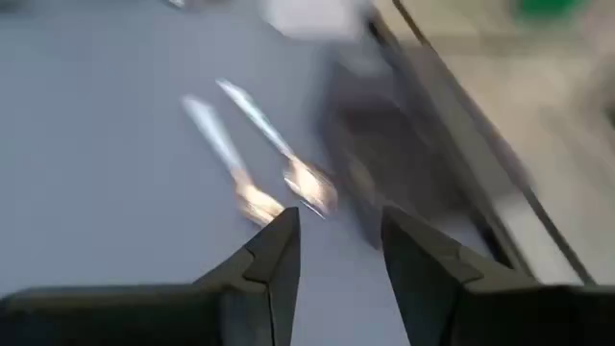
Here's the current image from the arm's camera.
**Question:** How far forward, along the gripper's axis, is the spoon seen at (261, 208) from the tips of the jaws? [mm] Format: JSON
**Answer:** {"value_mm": 170}

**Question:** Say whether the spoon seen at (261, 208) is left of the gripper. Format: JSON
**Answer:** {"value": true}

